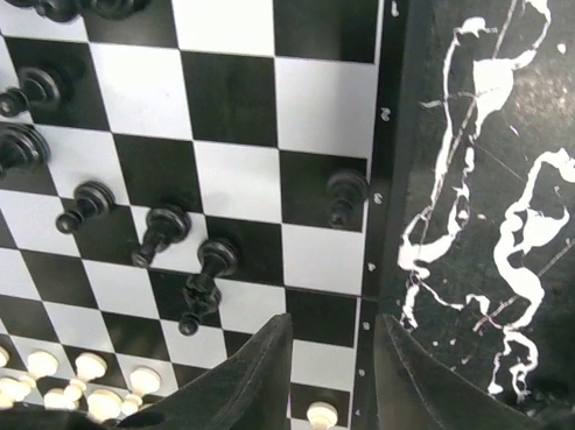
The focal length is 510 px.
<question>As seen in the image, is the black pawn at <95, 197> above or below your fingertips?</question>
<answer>Above.</answer>
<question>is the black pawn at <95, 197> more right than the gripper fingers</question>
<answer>No.</answer>
